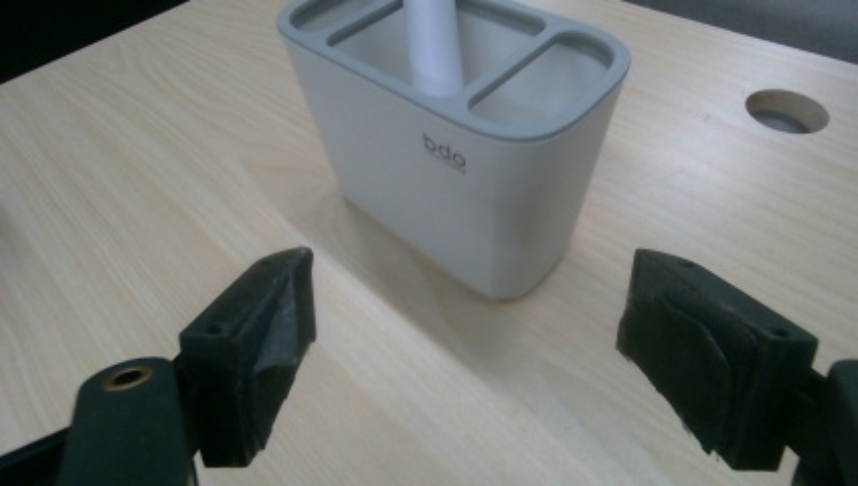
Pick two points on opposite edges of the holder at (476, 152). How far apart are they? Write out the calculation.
Real span ≈ 14.1 cm
Edges: (297, 79), (589, 178)
Span in the image = √((589 - 297)² + (178 - 79)²) = 308 px
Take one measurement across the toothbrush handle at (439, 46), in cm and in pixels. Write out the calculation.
Real span ≈ 2.3 cm
Edges: (410, 50), (458, 45)
Span in the image = √((458 - 410)² + (50 - 45)²) = 48 px
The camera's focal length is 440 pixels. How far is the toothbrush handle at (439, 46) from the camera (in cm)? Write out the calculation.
Depth = focal length · real span / span in the image = 440 · 2.3 / 48 = 21.1 cm
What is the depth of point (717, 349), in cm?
7.2
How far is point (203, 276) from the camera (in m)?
0.256
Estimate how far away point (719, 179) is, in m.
0.272
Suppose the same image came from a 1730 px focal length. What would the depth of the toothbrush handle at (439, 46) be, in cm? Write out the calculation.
Depth = focal length · real span / span in the image = 1730 · 2.3 / 48 = 82.9 cm
